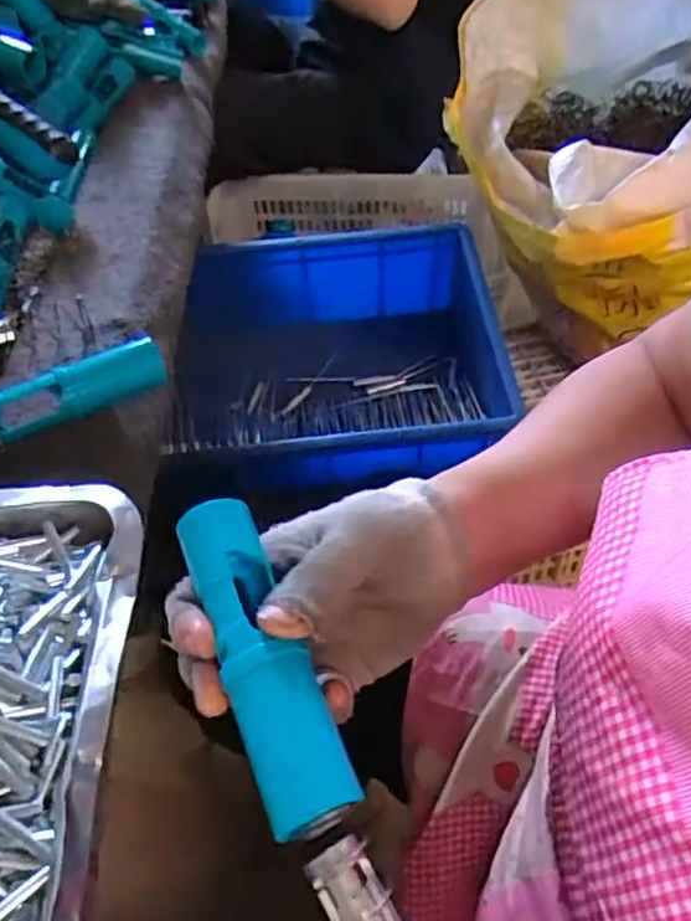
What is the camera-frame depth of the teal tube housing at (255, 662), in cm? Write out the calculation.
Opposite edges: (207, 501), (318, 829)
True span across the view ≈ 12.4 cm
Span in pixels = √((318 - 207)² + (829 - 501)²) = 346 px
Focal length ≈ 710 px
Depth = focal length × true span / span in pixels = 710 × 12.4 / 346 = 25.4 cm
